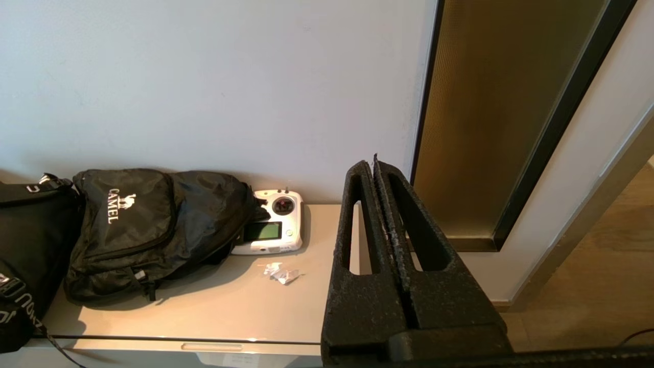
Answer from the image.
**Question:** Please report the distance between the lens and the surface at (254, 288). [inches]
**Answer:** 28.7

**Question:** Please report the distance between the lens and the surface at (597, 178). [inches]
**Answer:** 31.5

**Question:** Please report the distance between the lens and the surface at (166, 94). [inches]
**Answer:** 26.3

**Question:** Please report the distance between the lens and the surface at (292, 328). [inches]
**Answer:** 26.2

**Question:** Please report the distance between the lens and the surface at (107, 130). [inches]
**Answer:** 29.4

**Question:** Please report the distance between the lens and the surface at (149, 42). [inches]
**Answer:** 23.2

